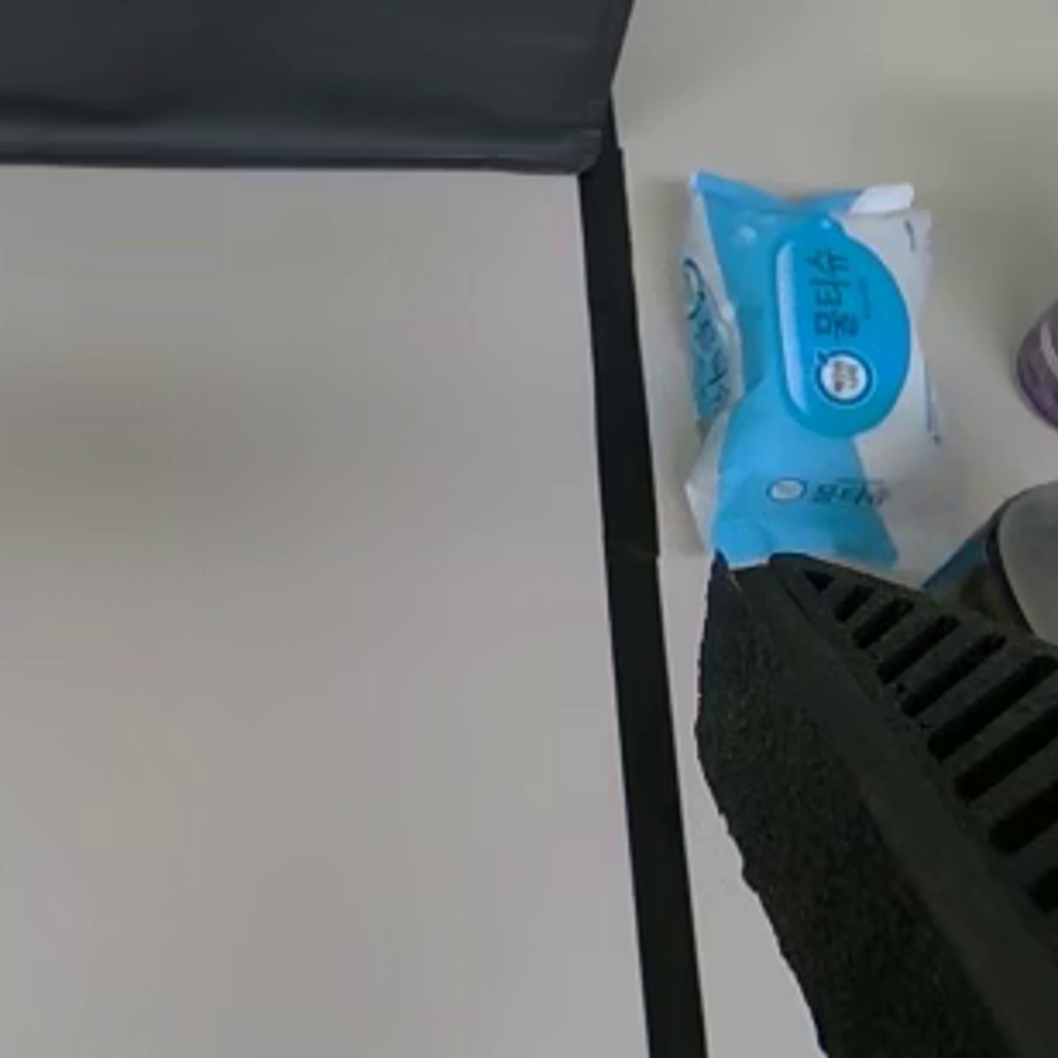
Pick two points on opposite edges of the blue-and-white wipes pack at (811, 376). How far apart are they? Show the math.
Real size ≈ 7.9 cm
Edge pixels: (693, 379), (927, 375)
Size in the image = √((927 − 693)² + (379 − 375)²) = 234 px
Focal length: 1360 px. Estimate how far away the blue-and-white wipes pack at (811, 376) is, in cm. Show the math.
Depth = focal length × real size ÷ size in the image = 1360 × 7.9 ÷ 234 = 45.9 cm
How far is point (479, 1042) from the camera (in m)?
0.405
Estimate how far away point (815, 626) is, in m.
0.098
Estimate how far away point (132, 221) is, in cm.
53.0
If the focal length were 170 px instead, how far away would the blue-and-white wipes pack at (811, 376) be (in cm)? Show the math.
Depth = focal length × real size ÷ size in the image = 170 × 7.9 ÷ 234 = 5.7 cm
